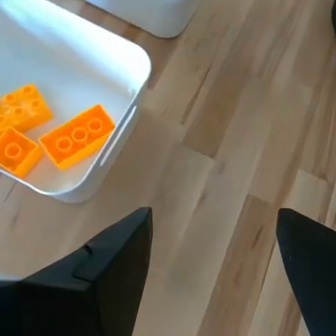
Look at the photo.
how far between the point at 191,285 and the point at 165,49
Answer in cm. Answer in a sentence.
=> From the point at 191,285 to the point at 165,49 it is 25.1 cm.
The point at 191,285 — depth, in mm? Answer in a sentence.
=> Looking through the camera, the point at 191,285 is about 269 mm away.
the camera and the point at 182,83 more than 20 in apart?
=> No
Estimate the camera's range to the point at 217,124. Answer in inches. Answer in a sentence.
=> The camera is separated from the point at 217,124 by 12.6 in.
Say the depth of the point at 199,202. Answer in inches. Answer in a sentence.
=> The range from the camera to the point at 199,202 is 11.5 in.
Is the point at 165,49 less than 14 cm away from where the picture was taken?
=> No
